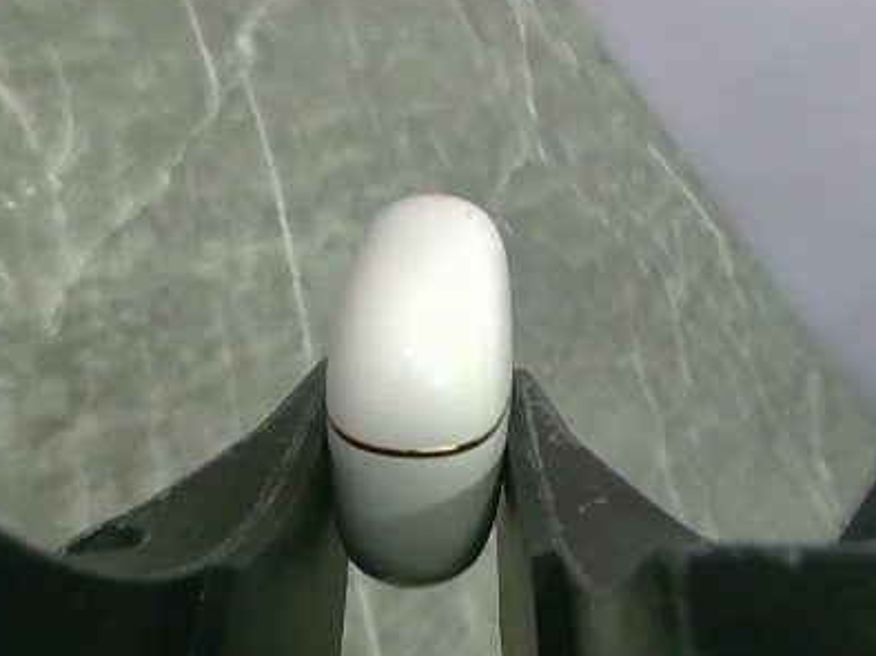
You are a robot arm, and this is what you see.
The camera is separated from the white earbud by 101 mm.
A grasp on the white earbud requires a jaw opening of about 22 mm.
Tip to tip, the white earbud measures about 53 mm.
